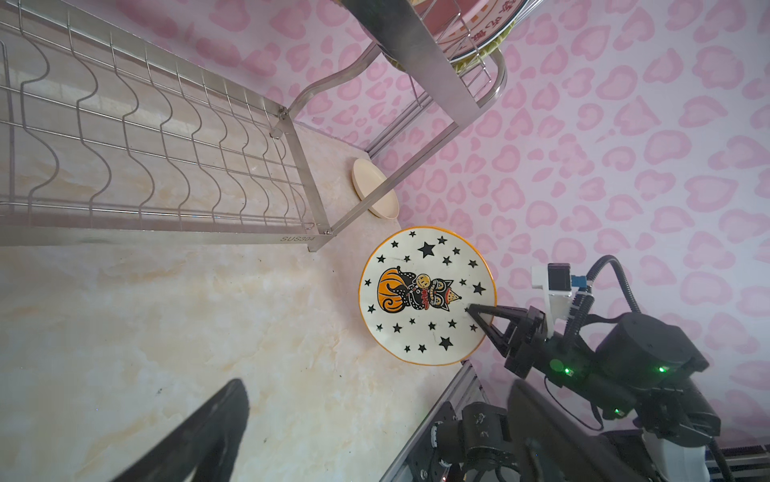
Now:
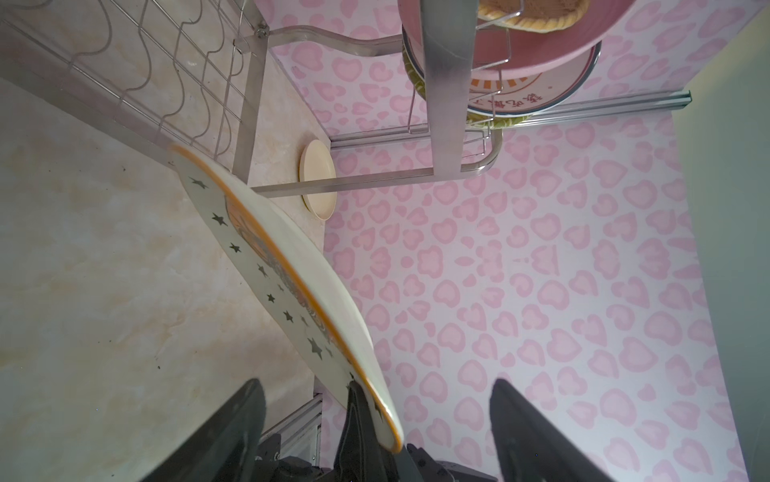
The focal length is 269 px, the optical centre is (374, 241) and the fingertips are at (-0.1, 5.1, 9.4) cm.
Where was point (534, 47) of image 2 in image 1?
out of view
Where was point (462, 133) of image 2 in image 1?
[459, 81]
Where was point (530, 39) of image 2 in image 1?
out of view
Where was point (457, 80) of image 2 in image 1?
[429, 57]
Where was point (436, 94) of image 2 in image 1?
[418, 73]
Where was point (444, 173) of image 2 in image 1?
[467, 119]
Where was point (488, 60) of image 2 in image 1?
[444, 24]
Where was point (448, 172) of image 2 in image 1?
[470, 116]
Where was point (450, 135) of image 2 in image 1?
[450, 90]
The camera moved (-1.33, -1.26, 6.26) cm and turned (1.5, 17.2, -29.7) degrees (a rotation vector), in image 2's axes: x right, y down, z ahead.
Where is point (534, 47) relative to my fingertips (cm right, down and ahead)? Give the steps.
In image 1: out of view, so can't triangulate
Depth by eye ~ 20.6 cm
Right of the camera ~ 12.3 cm
Down from the camera ~ -13.9 cm
From the fingertips = (right, down, depth) - fingertips = (12.3, -13.9, 20.6) - (-0.1, 5.1, 9.4) = (12.4, -19.0, 11.2) cm
Between the fingers? no
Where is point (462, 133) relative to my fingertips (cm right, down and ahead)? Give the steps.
In image 1: (459, 81)
Lens distortion: small, but non-square pixels can throw off triangulation
Depth by eye ~ 24.0 cm
Right of the camera ~ 7.8 cm
Down from the camera ~ -9.0 cm
From the fingertips = (right, down, depth) - fingertips = (7.8, -9.0, 24.0) - (-0.1, 5.1, 9.4) = (7.9, -14.1, 14.6) cm
Between the fingers? no
